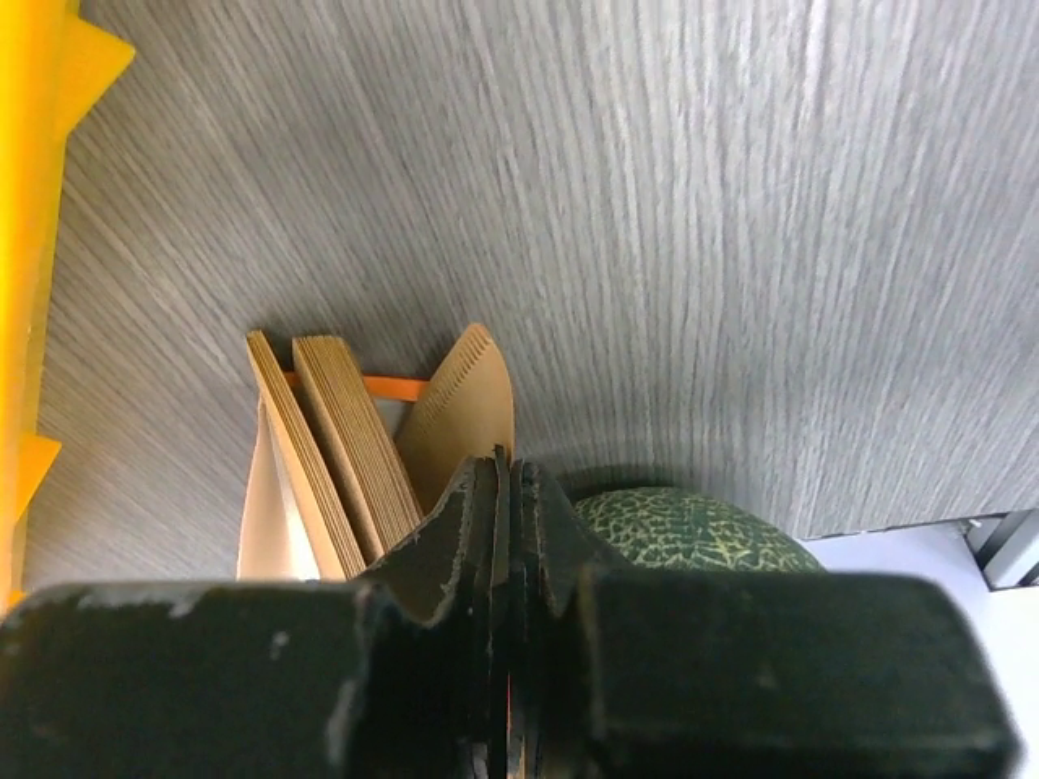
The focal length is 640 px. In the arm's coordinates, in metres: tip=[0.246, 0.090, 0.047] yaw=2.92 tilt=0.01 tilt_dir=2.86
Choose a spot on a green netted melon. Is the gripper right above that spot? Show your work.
Green netted melon: at (658, 526)
Going straight down, the gripper lands at: (506, 425)
Offset right in the image ≈ 0.042 m
Offset up in the image ≈ -0.035 m
Image right, in the arm's axes = (cos(yaw), sin(yaw)) = (cos(2.92), sin(2.92)) = (-0.976, 0.220)
Image up, in the arm's axes = (-sin(yaw), cos(yaw)) = (-0.220, -0.976)
Move = offset right · image right + offset up · image up = 0.042 · (-0.976, 0.220) + (-0.035) · (-0.220, -0.976) = (-0.033, 0.043) m
Target = tip + move = (0.246, 0.090) + (-0.033, 0.043) = (0.213, 0.133) m
Length of the move = √((-0.033)² + 0.043²) = 0.054 m
Lined up (within 0.02 m)? 0.054 ≥ 0.02, so no
